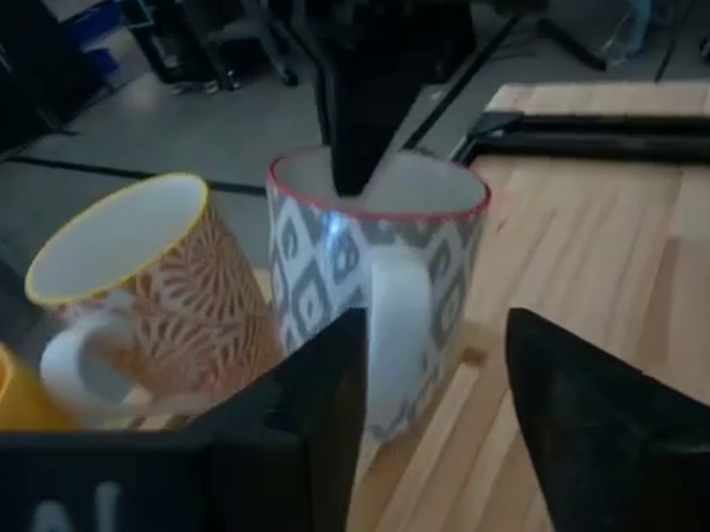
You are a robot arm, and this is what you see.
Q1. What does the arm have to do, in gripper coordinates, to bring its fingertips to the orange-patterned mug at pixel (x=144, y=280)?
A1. left: 0.110 m, down: 0.027 m, forward: 0.090 m

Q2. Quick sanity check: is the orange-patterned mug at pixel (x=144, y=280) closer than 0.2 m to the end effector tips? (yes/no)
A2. yes

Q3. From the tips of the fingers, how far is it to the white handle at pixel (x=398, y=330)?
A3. around 0.043 m

